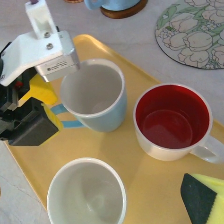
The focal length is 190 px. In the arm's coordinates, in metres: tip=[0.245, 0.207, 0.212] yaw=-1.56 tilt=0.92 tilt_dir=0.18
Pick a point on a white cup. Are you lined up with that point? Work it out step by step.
White cup: pixel (87, 198)
Spot straight below the gripper: (120, 194)
Gap right in the image: about -0.048 m
Gap up in the image: about -0.004 m
Image right, in the arm's axes = (cos(yaw), sin(yaw)) = (cos(-1.56), sin(-1.56)) = (0.011, -1.000)
Image up, in the arm's axes = (-sin(yaw), cos(yaw)) = (1.000, 0.011)
Move = gap right * image right + gap up * image up = -0.048 * (0.011, -1.000) + (-0.004) * (1.000, 0.011) = (-0.005, 0.048) m
Target = tip + move = (0.245, 0.207) + (-0.005, 0.048) = (0.240, 0.255) m
Length of the move = sqrt((-0.005)^2 + 0.048^2) = 0.048 m
Lined up (within 0.02 m)? 0.048 >= 0.02, so no
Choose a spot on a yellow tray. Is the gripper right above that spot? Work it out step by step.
Yellow tray: pixel (146, 179)
Spot straight below the gripper: (120, 194)
Gap right in the image: about 0.039 m
Gap up in the image: about 0.019 m
Image right, in the arm's axes = (cos(yaw), sin(yaw)) = (cos(-1.56), sin(-1.56)) = (0.011, -1.000)
Image up, in the arm's axes = (-sin(yaw), cos(yaw)) = (1.000, 0.011)
Move = gap right * image right + gap up * image up = 0.039 * (0.011, -1.000) + 0.019 * (1.000, 0.011) = (0.019, -0.039) m
Target = tip + move = (0.245, 0.207) + (0.019, -0.039) = (0.264, 0.168) m
Length of the move = sqrt(0.019^2 + (-0.039)^2) = 0.043 m
Lined up (within 0.02 m)? 0.043 >= 0.02, so no
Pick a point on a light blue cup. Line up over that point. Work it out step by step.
Light blue cup: pixel (94, 94)
Spot straight below the gripper: (120, 194)
Gap right in the image: about -0.023 m
Gap up in the image: about 0.139 m
Image right, in the arm's axes = (cos(yaw), sin(yaw)) = (cos(-1.56), sin(-1.56)) = (0.011, -1.000)
Image up, in the arm's axes = (-sin(yaw), cos(yaw)) = (1.000, 0.011)
Move = gap right * image right + gap up * image up = -0.023 * (0.011, -1.000) + 0.139 * (1.000, 0.011) = (0.139, 0.025) m
Target = tip + move = (0.245, 0.207) + (0.139, 0.025) = (0.384, 0.232) m
Length of the move = sqrt(0.139^2 + 0.025^2) = 0.141 m
Lined up to begin with (within 0.02 m)? 0.141 >= 0.02, so no
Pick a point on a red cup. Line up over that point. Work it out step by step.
Red cup: pixel (172, 115)
Spot straight below the gripper: (120, 194)
Gap right in the image: about 0.089 m
Gap up in the image: about 0.109 m
Image right, in the arm's axes = (cos(yaw), sin(yaw)) = (cos(-1.56), sin(-1.56)) = (0.011, -1.000)
Image up, in the arm's axes = (-sin(yaw), cos(yaw)) = (1.000, 0.011)
Move = gap right * image right + gap up * image up = 0.089 * (0.011, -1.000) + 0.109 * (1.000, 0.011) = (0.110, -0.088) m
Target = tip + move = (0.245, 0.207) + (0.110, -0.088) = (0.355, 0.119) m
Length of the move = sqrt(0.110^2 + (-0.088)^2) = 0.141 m
Lined up to begin with (within 0.02 m)? 0.141 >= 0.02, so no
